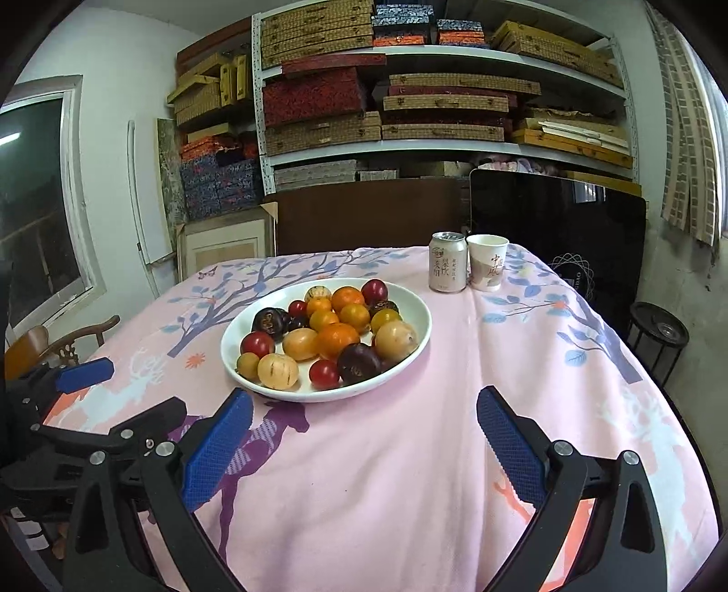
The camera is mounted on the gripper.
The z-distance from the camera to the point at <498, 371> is 0.267 meters.
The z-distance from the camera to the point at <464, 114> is 0.933 meters.
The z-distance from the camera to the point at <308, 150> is 1.084 meters.
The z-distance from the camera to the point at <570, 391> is 0.216 meters.
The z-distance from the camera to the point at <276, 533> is 0.144 meters.
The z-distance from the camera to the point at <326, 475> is 0.191 meters.
